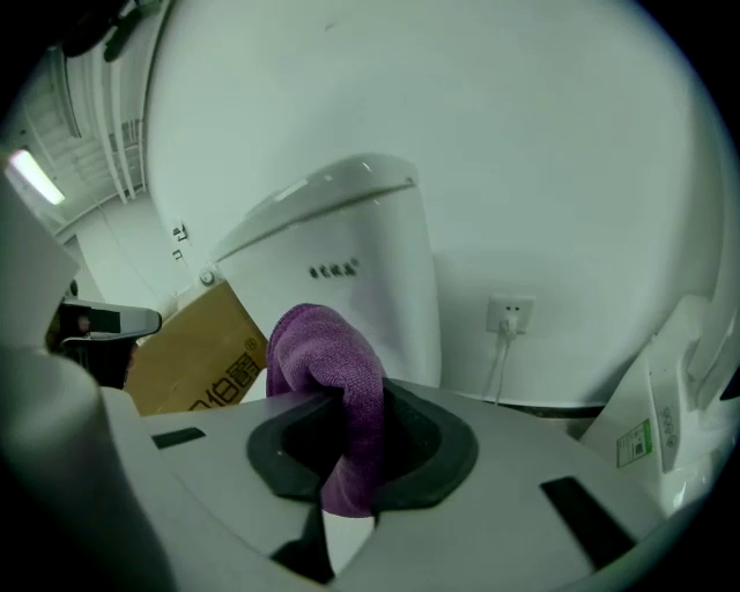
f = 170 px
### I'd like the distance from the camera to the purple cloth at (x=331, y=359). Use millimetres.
Somewhere near 85 mm.

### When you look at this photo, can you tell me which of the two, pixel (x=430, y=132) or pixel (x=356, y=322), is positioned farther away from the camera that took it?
That would be pixel (x=430, y=132).

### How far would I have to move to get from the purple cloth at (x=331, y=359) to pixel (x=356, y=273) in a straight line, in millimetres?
About 60 mm apart.

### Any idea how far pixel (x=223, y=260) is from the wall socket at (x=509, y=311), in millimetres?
517 mm or so.

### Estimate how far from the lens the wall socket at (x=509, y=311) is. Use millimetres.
I'd say 273 mm.

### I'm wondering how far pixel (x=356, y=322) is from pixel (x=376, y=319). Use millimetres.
Roughly 18 mm.

